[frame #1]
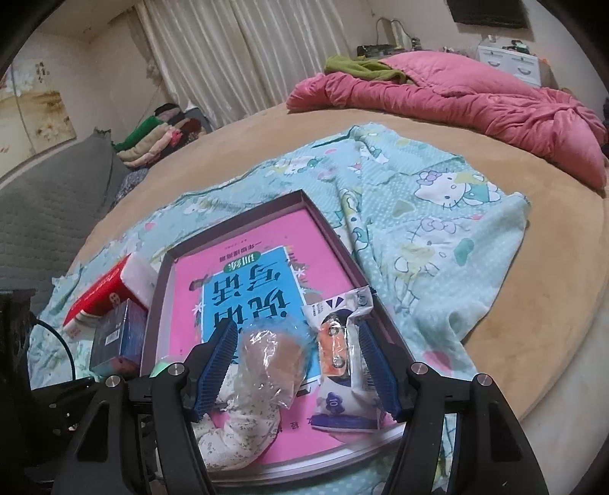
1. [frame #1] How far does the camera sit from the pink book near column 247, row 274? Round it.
About 27 cm
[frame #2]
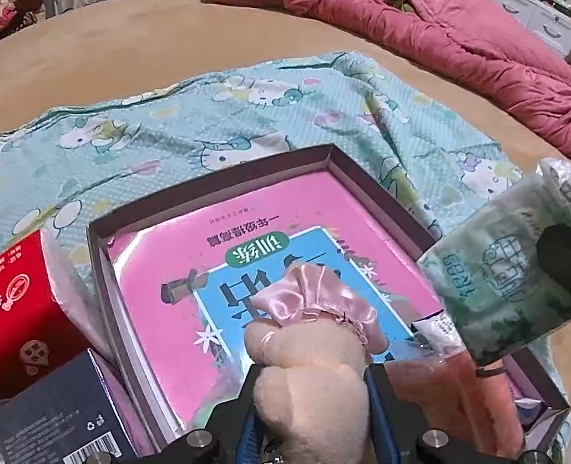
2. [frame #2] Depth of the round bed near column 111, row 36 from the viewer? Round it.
About 66 cm
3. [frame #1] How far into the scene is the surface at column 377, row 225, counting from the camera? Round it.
About 26 cm
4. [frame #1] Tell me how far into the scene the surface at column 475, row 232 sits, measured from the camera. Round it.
About 18 cm
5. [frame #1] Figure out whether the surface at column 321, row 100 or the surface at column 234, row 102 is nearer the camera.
The surface at column 321, row 100
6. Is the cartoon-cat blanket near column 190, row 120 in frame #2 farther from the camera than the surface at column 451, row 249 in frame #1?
Yes
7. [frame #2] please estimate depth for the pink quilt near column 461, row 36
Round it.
About 59 cm
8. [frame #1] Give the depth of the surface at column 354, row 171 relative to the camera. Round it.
About 36 cm
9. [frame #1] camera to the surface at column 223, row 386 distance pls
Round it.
About 16 cm
